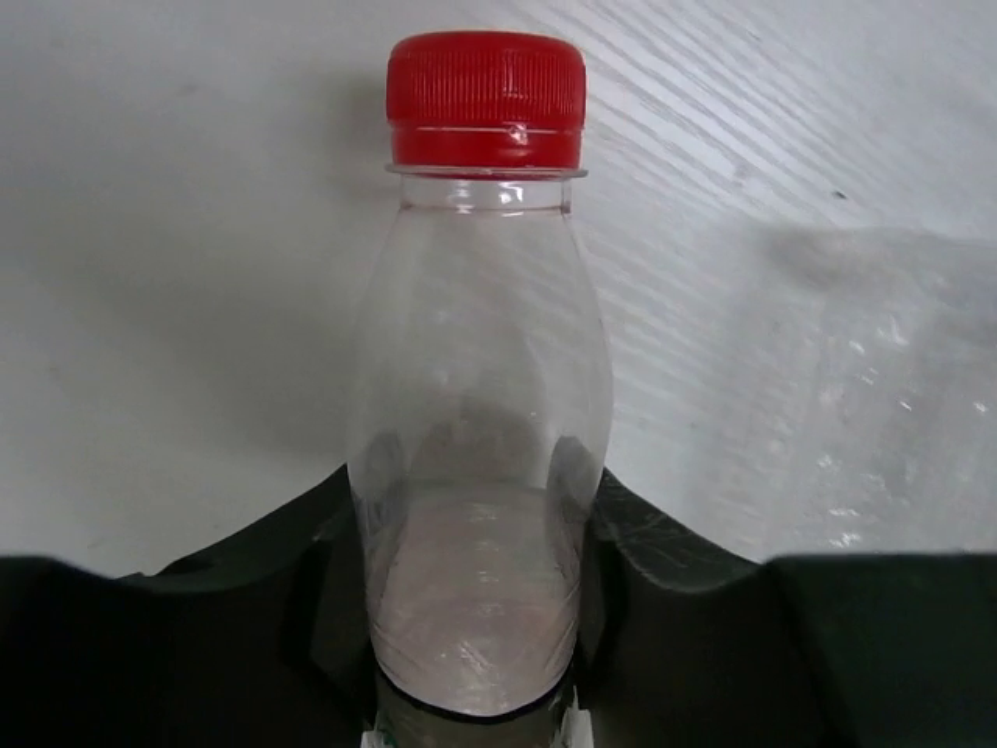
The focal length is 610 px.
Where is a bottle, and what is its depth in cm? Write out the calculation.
Pixel: (483, 390)
Endpoints: (464, 714), (500, 34)
Size in the image = √((500 - 464)² + (714 - 34)²) = 681 px
Physical size ≈ 10.6 cm
Depth = focal length × physical size / size in the image = 610 × 10.6 / 681 = 9.5 cm
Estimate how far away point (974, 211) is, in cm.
15.9
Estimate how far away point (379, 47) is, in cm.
12.5
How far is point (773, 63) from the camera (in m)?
0.138
